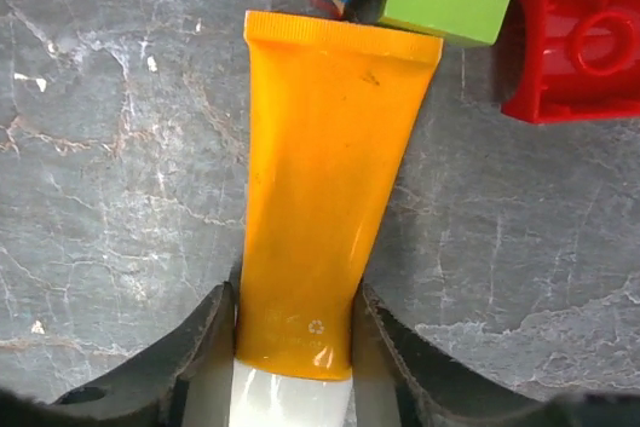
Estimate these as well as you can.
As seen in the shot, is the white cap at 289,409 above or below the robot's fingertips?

below

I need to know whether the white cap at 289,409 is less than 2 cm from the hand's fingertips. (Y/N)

N

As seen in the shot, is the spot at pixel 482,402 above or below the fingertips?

below

